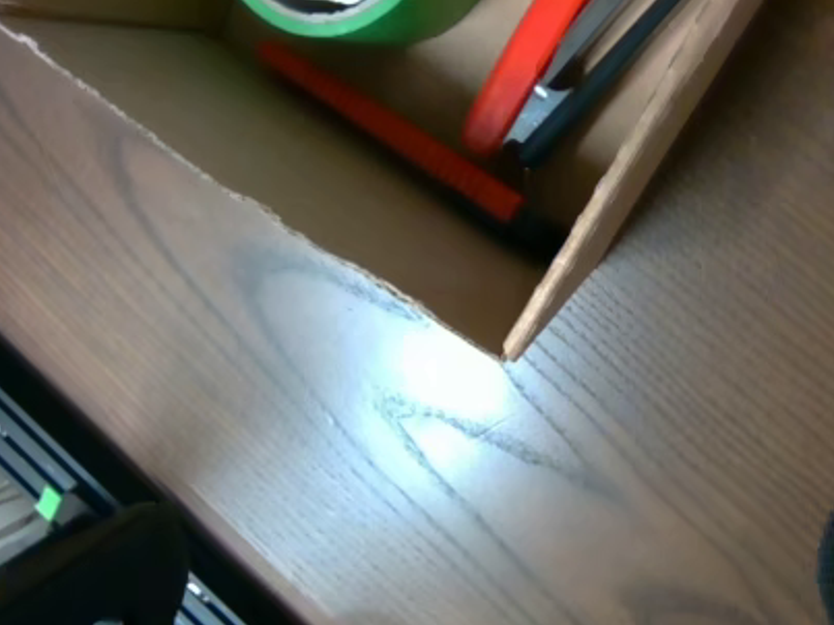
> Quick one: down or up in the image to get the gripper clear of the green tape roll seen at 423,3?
down
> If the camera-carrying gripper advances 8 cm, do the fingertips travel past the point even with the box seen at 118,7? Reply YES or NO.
NO
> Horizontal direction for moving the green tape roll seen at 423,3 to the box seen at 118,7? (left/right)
left
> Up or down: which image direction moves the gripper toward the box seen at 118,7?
up
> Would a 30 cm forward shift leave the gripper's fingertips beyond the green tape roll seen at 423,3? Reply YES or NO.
YES
